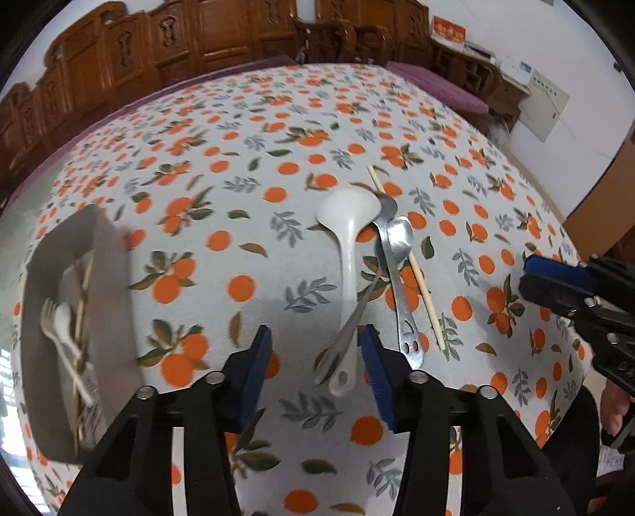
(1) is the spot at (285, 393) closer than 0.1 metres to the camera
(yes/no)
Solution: No
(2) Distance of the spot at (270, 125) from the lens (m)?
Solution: Approximately 0.283 metres
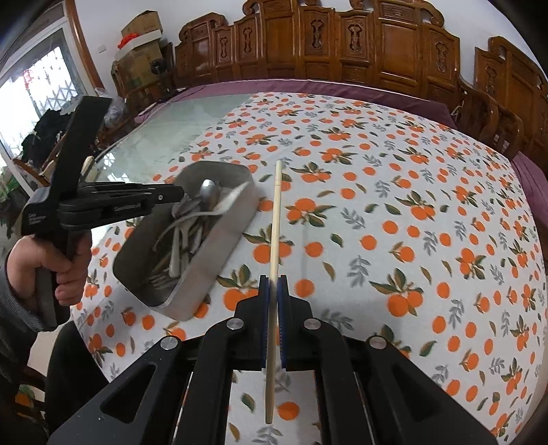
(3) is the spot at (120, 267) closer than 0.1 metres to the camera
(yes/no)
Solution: No
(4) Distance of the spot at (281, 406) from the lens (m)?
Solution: Approximately 0.149 metres
